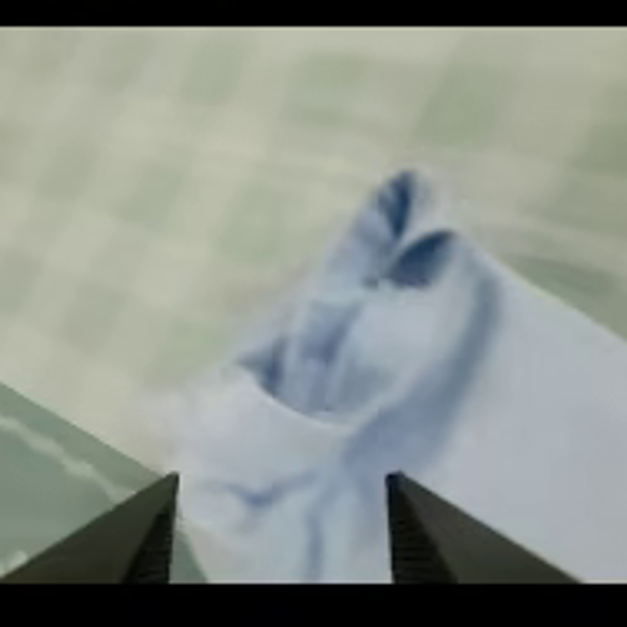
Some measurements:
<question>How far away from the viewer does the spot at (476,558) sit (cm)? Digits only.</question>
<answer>14.2</answer>
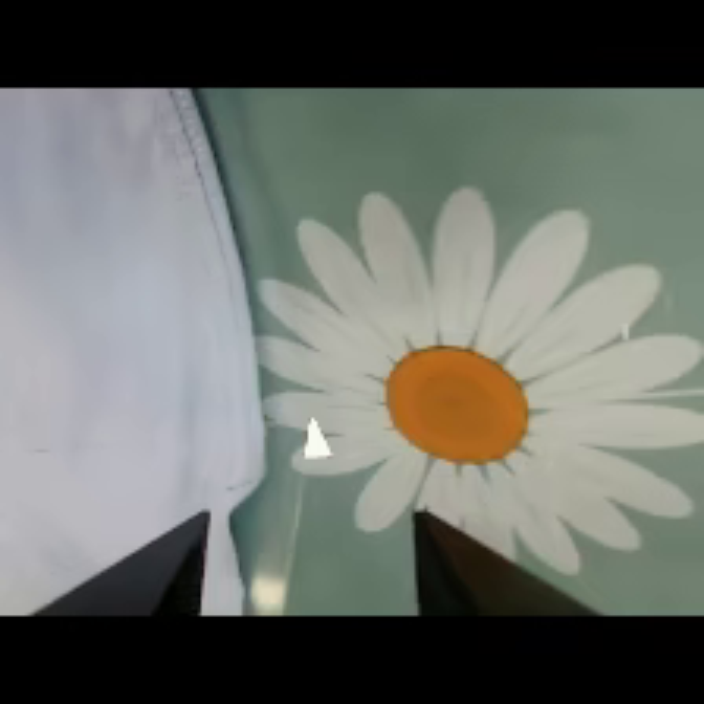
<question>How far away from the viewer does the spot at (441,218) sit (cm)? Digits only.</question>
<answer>16.7</answer>
